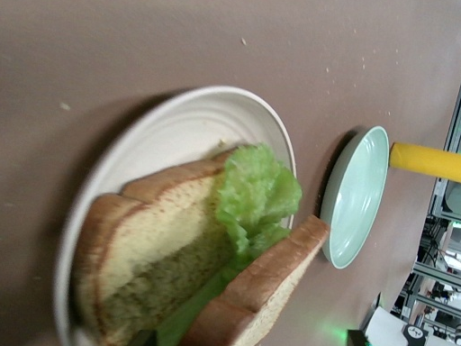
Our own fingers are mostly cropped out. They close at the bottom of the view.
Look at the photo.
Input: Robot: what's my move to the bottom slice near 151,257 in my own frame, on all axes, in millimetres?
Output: left 58 / up 32 / forward 32
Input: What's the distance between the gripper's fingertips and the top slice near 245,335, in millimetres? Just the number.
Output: 6
